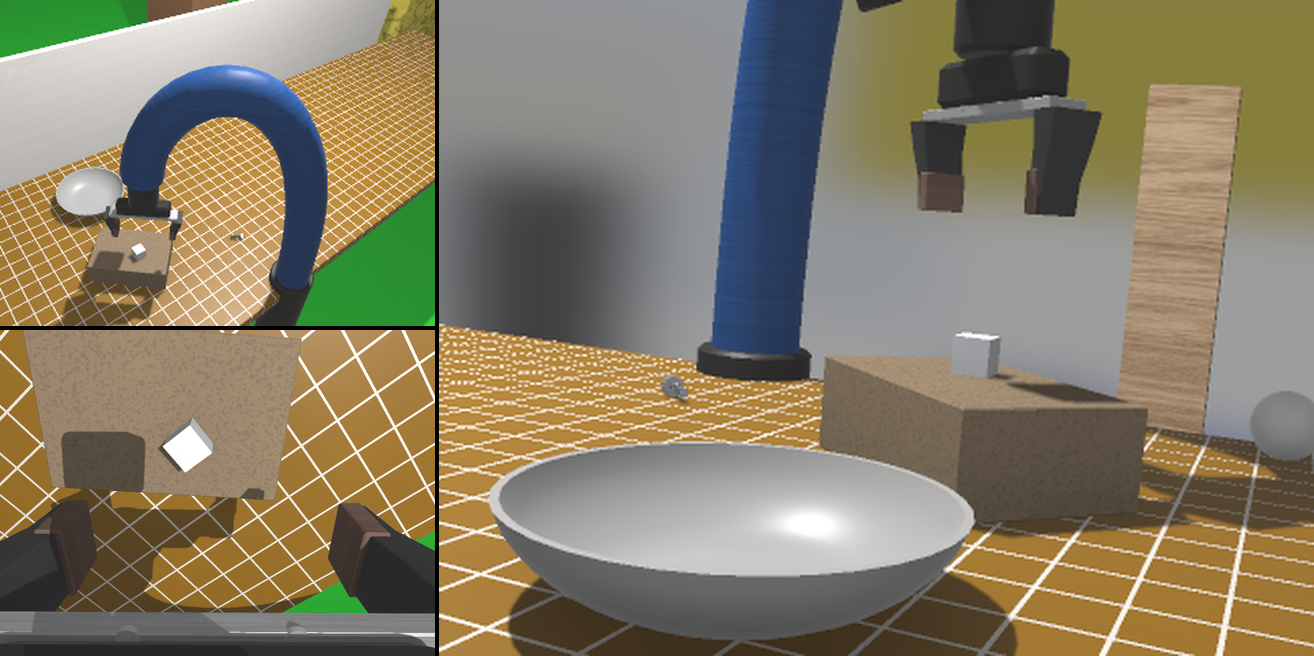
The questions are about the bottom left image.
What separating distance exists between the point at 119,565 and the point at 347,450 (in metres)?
0.23

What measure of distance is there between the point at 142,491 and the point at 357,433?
0.17 m

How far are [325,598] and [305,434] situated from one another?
1253 mm

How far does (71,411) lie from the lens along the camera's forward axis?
0.586 feet

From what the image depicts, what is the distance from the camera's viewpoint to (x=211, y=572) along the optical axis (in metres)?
0.30

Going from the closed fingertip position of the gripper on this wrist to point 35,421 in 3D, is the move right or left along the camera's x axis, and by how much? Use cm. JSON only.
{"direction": "left", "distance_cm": 13.9}

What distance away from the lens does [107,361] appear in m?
0.17

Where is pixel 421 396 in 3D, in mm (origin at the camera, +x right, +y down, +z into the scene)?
(152, -72, 224)

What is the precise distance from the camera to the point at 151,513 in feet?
0.88

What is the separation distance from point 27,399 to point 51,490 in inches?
2.98

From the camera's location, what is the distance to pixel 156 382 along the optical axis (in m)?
0.17

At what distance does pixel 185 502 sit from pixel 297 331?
0.511 ft

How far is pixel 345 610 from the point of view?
1.34 m

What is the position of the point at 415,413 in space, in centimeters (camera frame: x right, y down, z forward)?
(15.2, -6.1, 22.9)

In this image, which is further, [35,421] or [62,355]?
[35,421]

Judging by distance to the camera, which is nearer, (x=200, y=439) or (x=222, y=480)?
(x=200, y=439)

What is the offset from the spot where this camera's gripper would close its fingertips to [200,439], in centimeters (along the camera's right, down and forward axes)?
(-0.8, -4.4, 5.0)

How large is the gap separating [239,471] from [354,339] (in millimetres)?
123

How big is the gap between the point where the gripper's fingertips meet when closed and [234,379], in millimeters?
98

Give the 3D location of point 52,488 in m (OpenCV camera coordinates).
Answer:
(-0.142, -0.004, 0.256)

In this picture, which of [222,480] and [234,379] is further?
[222,480]

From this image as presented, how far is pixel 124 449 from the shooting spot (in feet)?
0.62

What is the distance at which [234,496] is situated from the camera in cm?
20.3

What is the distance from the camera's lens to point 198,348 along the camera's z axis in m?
0.16
